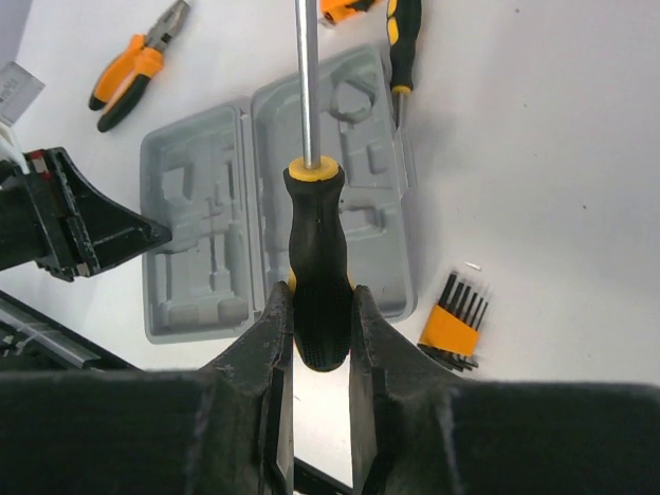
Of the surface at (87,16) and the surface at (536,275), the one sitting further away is the surface at (87,16).
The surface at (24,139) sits 0.530 m from the camera.
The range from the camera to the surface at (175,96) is 0.419 m.
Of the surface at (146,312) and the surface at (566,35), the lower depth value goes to the surface at (566,35).
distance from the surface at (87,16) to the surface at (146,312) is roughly 0.388 m
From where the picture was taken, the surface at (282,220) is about 0.333 m away.
